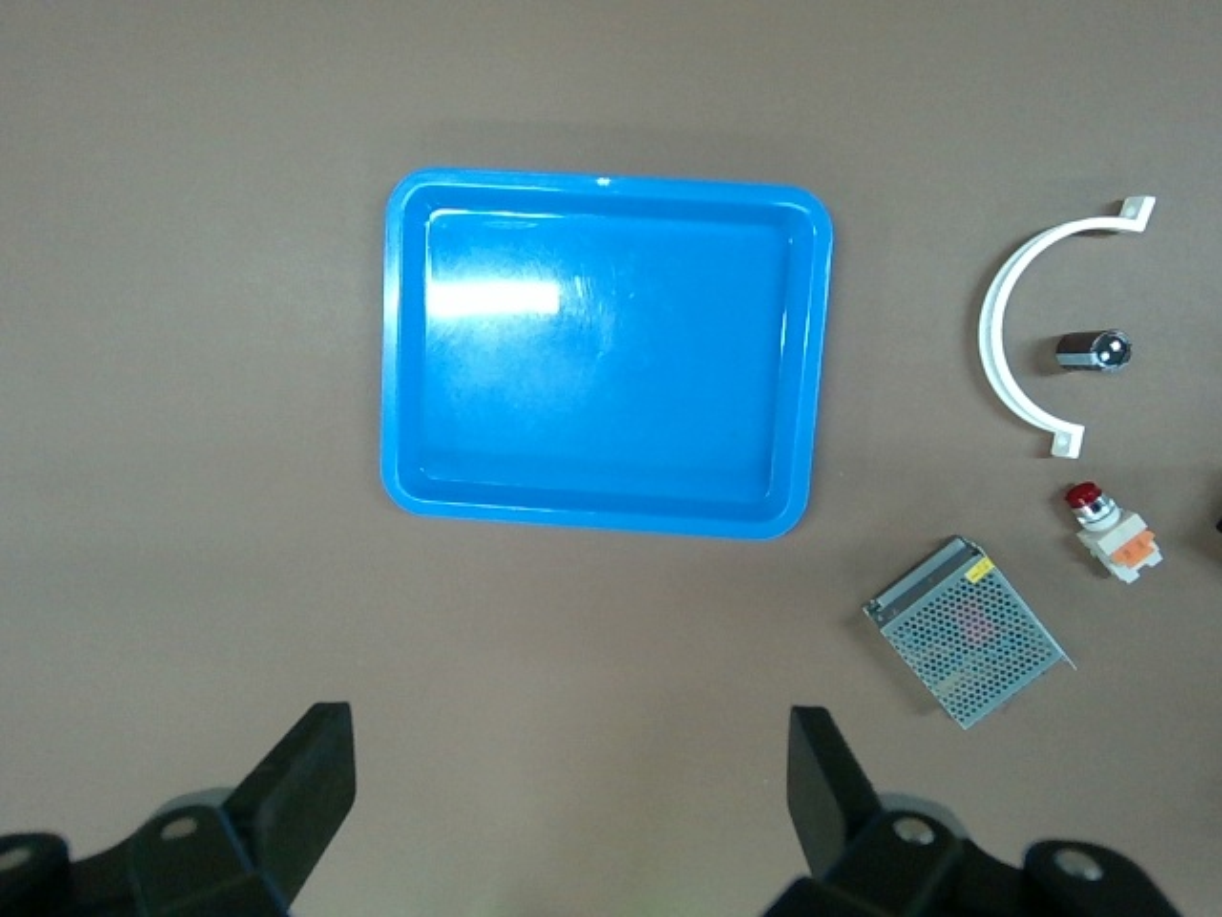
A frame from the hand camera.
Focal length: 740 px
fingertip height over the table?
roughly 43.7 cm

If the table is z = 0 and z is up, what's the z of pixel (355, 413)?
roughly 0.0 cm

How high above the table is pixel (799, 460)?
roughly 2.5 cm

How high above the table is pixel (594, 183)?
roughly 2.9 cm

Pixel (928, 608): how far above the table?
roughly 4.0 cm

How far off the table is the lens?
roughly 59.1 cm

